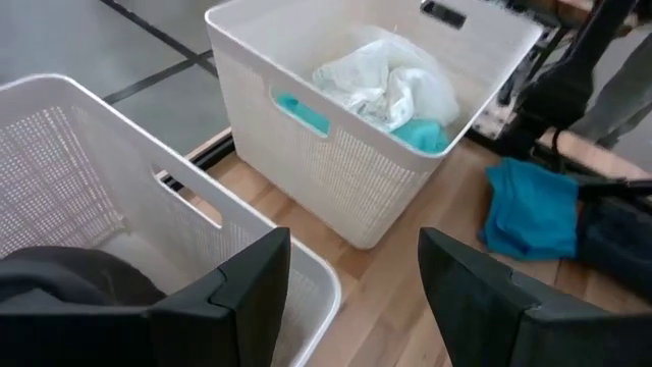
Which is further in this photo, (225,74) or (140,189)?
(225,74)

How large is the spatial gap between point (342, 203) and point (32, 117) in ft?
0.995

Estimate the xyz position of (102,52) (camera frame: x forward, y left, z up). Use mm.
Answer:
(2095, 1453, 862)

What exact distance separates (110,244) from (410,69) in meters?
0.458

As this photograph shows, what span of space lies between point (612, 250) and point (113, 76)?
2.400 metres

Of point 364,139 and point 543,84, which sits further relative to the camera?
point 543,84

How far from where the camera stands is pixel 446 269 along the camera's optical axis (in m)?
0.085

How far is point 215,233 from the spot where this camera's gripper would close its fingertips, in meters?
0.192

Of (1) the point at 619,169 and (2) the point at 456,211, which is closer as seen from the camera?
(2) the point at 456,211

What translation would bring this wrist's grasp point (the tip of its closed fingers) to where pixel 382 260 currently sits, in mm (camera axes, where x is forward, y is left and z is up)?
(345, -64, -82)

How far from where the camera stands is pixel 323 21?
521 mm

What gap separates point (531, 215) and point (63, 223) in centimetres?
59.6

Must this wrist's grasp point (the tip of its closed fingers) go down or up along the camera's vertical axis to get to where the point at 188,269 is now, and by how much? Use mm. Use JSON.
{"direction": "down", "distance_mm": 77}

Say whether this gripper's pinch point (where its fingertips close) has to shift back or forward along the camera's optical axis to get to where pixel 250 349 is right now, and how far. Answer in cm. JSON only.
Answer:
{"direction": "back", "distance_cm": 4.3}

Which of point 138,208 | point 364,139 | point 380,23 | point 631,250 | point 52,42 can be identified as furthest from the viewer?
point 52,42

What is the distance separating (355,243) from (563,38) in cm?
150.9

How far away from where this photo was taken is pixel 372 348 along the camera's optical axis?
385mm

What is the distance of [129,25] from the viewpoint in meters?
2.324

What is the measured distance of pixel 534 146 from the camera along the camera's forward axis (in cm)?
61.2

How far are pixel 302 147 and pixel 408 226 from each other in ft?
0.714

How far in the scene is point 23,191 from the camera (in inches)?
11.71

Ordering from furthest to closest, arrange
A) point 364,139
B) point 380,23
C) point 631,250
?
point 380,23 → point 631,250 → point 364,139

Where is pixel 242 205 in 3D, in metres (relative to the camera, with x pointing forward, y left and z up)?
(0.217, 0.056, -0.012)

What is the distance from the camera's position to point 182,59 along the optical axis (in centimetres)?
219.0

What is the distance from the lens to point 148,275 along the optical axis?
39.4cm

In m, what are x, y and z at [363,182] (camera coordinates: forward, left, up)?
(0.343, -0.036, 0.004)

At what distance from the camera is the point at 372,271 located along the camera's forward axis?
0.443 meters
